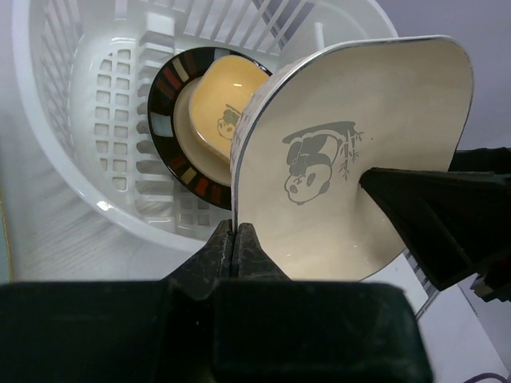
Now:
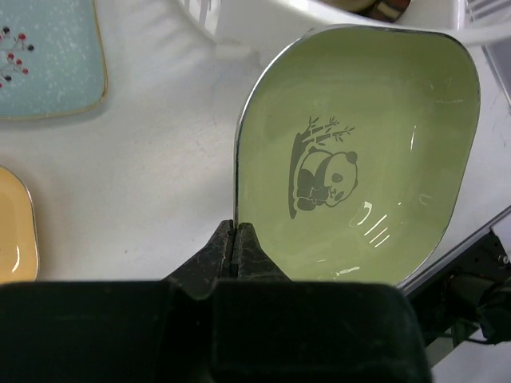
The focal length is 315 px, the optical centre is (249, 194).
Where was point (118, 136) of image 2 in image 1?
hidden
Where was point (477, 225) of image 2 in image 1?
hidden
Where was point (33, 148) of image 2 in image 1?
out of view
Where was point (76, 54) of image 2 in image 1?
out of view
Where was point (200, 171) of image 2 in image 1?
hidden
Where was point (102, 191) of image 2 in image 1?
out of view
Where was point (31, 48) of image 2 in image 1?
out of view
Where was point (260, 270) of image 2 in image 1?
on the gripper
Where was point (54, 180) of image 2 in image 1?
out of view
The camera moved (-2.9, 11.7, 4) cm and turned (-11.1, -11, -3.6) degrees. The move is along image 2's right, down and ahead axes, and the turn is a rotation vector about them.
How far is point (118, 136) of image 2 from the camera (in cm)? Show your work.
Match in image 1: hidden, so can't triangulate
Depth ≈ 32.7 cm
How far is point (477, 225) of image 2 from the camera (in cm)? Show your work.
Match in image 1: hidden, so can't triangulate
Depth ≈ 44.0 cm
